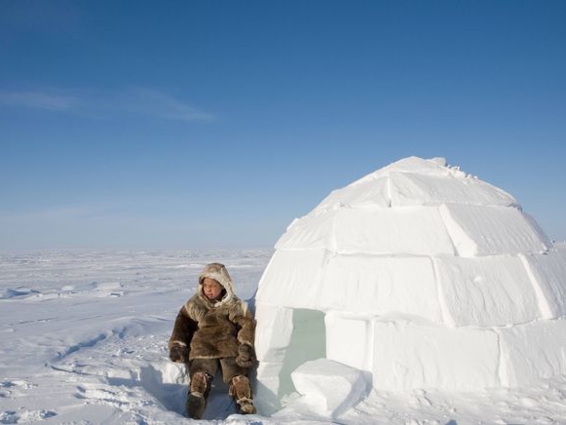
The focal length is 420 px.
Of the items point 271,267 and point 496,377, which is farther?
point 271,267

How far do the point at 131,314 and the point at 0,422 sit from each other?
25.8 ft

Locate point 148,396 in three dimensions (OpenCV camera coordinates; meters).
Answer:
(-1.18, 1.61, 3.61)

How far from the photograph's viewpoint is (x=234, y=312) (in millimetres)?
4819

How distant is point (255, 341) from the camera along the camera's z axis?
4787 mm

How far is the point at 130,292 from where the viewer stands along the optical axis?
16293 millimetres

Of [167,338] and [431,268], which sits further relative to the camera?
[167,338]

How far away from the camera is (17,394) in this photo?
3528mm

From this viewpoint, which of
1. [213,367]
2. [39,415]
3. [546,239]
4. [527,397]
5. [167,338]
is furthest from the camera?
[167,338]

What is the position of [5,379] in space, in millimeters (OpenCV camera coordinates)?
(-2668, 1606, 3886)

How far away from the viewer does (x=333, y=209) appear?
5051 mm

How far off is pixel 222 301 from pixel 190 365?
786 millimetres

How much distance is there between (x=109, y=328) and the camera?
7376 mm

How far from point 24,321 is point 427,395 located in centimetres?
980

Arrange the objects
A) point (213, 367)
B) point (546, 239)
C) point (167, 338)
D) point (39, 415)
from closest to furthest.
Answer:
1. point (39, 415)
2. point (213, 367)
3. point (546, 239)
4. point (167, 338)

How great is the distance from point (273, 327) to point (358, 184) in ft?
7.05

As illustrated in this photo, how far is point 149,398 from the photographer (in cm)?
357

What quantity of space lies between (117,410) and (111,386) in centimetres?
53

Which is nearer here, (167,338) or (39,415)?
(39,415)

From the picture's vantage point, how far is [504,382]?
153 inches

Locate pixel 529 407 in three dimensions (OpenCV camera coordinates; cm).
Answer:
(205, 163, 356)

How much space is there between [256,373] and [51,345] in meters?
3.23

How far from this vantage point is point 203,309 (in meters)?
4.84
